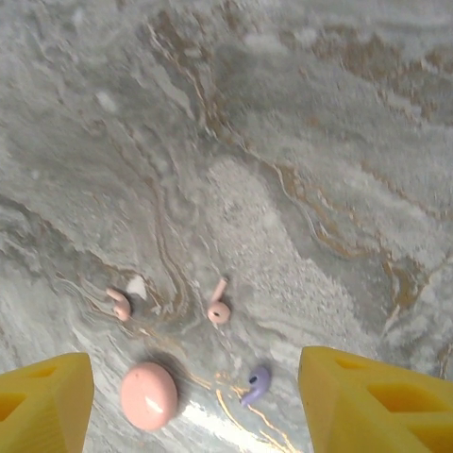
Q1. If the gripper moves left in the camera's view, relative to the loose lilac earbud at (257,382) is it heading away from it or toward it?
A1. away from it

Q2. If the camera swivels sideways, in which direction, right or left, is the closed round pink case at (148,395) lost before it is ever centred?
A2. right

